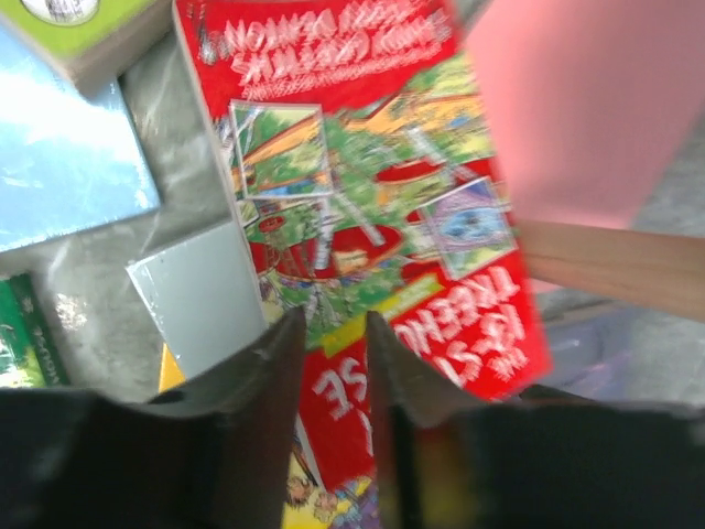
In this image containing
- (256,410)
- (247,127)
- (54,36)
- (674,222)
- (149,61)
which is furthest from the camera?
(674,222)

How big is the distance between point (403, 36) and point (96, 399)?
202 millimetres

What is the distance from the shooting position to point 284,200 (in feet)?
0.566

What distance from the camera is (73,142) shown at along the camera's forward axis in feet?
0.576

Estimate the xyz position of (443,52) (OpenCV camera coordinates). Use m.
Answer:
(0.043, -0.101, 0.201)

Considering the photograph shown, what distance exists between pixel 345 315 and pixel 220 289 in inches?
2.28

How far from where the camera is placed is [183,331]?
188 mm

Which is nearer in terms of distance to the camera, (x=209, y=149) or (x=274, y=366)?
(x=274, y=366)

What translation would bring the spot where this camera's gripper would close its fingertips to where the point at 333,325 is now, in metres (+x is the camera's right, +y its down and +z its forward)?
(-0.001, 0.006, 0.026)

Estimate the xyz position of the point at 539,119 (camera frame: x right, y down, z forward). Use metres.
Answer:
(0.111, -0.087, 0.252)

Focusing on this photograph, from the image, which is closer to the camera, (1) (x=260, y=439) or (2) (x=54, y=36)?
(1) (x=260, y=439)

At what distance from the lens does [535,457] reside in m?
0.031

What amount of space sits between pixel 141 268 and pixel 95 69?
0.077 meters

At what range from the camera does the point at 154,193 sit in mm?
190

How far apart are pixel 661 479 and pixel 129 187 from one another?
20.1 centimetres

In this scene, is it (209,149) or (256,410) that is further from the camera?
(209,149)

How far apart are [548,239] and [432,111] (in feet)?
0.302

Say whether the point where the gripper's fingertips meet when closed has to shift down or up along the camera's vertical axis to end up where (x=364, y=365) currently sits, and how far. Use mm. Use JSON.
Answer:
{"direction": "down", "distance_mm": 23}

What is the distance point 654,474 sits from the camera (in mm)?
31

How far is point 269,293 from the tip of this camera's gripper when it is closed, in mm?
32

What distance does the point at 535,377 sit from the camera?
0.683ft

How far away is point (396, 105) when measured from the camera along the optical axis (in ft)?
0.632

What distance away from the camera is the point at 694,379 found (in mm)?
420

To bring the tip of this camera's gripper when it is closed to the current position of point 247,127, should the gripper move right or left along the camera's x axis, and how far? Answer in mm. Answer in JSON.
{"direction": "left", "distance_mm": 34}

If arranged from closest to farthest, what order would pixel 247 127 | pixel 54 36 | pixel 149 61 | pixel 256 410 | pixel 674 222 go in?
pixel 256 410 < pixel 54 36 < pixel 247 127 < pixel 149 61 < pixel 674 222

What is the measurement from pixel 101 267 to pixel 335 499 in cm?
15.5

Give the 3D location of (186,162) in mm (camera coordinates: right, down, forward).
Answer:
(-79, -50, 205)
